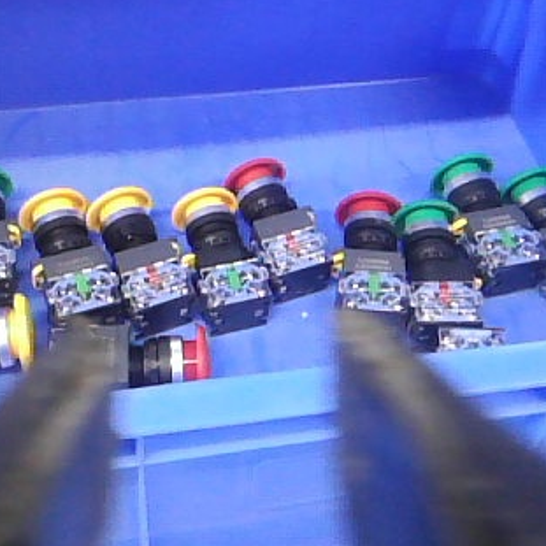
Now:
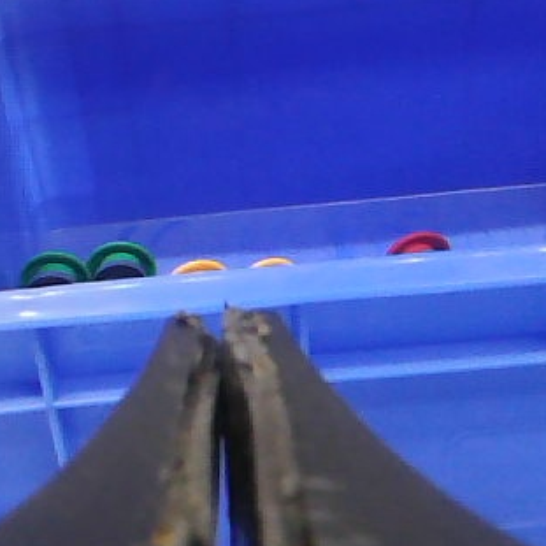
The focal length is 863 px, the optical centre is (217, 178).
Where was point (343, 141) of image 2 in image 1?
[195, 44]
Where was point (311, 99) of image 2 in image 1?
[166, 7]
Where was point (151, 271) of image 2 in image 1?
[8, 188]
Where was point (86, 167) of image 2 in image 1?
out of view
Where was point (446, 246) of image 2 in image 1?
[282, 171]
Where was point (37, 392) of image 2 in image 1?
out of view
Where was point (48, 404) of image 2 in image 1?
out of view
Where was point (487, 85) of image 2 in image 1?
out of view
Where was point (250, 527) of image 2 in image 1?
on the gripper
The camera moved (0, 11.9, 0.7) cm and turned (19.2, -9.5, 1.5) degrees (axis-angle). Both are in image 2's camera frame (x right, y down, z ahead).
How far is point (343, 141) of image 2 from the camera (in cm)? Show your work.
Same point in image 1: (195, 44)
Lens distortion: small
Without the rotation = (195, 44) rotated by (-19.2, 9.5, -1.5) degrees = (341, 335)
Disparity in y = 335 − 141 = 194 px
Pixels from centre = 335 − 178 = 157 px
Depth = (focal length × move down − pixels from centre × move ahead) / disparity = (863 × 11.9 − 157 × 0.7) / 194 = (10269.7 − 109.9) / 194 = 10159.8 / 194 = 52.4 cm
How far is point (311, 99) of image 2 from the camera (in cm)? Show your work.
Same point in image 1: (166, 7)
Lens distortion: small
Without the rotation = (166, 7) rotated by (-19.2, 9.5, -1.5) degrees = (310, 299)
Disparity in y = 299 − 99 = 200 px
Pixels from centre = 299 − 178 = 121 px
Depth = (focal length × move down − pixels from centre × move ahead) / disparity = (863 × 11.9 − 121 × 0.7) / 200 = (10269.7 − 84.7) / 200 = 10185 / 200 = 50.9 cm
